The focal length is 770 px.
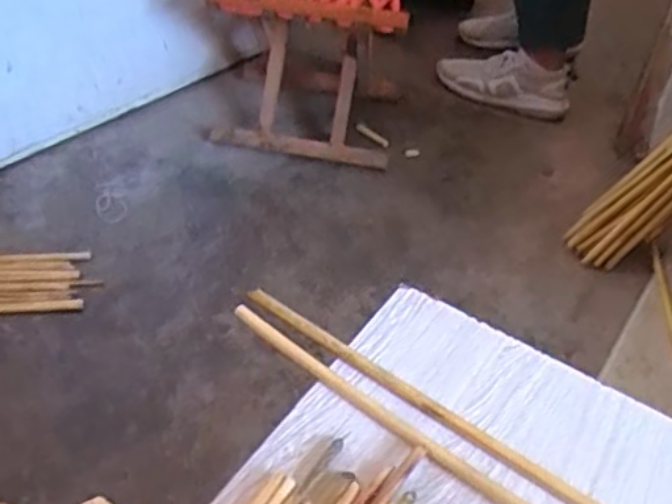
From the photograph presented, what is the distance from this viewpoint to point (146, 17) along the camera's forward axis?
1.236 m

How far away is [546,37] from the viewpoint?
4.248ft

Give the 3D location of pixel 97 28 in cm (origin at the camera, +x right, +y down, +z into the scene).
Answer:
(-35.4, -33.2, 116.3)

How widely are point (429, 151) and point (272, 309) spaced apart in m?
0.726

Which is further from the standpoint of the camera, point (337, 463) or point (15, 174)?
point (15, 174)

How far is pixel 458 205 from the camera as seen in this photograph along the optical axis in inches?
44.67

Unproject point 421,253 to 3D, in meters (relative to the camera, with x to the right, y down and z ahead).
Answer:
(0.117, 0.002, 1.059)

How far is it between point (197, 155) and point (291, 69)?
24.0 centimetres

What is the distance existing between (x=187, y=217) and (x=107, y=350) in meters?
0.238

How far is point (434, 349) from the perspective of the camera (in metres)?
0.550

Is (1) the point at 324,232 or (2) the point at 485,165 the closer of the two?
(1) the point at 324,232

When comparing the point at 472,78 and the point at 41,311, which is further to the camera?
the point at 472,78

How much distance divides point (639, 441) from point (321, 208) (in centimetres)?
67.1

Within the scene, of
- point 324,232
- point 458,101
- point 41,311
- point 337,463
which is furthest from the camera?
point 458,101

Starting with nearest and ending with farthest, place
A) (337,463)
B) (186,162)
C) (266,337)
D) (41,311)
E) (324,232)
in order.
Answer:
(337,463) → (266,337) → (41,311) → (324,232) → (186,162)

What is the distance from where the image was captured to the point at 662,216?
1.003 meters

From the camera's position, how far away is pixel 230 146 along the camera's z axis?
121.1 cm

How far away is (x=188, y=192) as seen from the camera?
112.2cm

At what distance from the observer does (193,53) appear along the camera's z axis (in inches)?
52.42

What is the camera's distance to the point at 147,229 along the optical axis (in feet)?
3.461

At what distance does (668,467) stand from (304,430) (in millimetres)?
234

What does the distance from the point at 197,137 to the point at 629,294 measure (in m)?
0.691

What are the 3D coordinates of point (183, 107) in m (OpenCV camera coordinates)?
(-0.256, -0.243, 1.311)
